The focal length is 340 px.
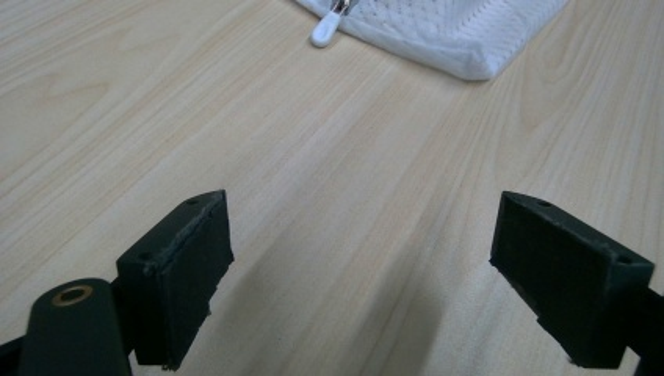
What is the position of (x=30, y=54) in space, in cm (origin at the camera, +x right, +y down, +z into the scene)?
(-13.6, -6.1, 15.3)

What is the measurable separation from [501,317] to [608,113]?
127mm

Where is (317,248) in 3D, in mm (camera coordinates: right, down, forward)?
(-5, 22, 121)

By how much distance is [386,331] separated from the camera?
109mm

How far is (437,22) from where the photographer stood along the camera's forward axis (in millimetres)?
192

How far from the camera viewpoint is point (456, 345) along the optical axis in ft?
0.358

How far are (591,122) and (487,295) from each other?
111mm

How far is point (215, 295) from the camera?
0.110 metres

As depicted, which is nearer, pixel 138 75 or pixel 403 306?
pixel 403 306

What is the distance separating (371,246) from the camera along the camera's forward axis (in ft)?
0.404

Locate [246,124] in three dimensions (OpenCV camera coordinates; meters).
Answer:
(-0.036, -0.027, 0.145)

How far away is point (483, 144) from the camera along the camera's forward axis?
0.496ft

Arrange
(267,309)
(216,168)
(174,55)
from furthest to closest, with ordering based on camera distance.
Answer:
(174,55) > (216,168) > (267,309)

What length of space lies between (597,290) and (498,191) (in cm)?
8.1

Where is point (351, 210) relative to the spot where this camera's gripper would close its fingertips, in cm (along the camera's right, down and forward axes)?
(-0.3, 0.2, 1.7)

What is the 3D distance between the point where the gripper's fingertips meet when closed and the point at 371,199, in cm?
2.1

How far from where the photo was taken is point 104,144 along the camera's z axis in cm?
13.3

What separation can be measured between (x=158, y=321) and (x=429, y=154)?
119 millimetres

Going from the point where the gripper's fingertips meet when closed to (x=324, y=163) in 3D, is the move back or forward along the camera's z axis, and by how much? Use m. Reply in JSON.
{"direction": "forward", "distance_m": 0.026}

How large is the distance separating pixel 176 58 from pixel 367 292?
0.137 meters

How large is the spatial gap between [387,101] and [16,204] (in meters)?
0.151

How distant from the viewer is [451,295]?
11.7cm

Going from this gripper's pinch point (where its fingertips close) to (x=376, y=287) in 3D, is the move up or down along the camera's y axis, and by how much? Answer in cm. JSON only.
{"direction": "down", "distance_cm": 2.8}

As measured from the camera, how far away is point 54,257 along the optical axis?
111mm

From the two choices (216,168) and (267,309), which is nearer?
(267,309)

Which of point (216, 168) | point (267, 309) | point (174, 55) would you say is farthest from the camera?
point (174, 55)

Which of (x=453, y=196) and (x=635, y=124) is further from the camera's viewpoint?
(x=635, y=124)
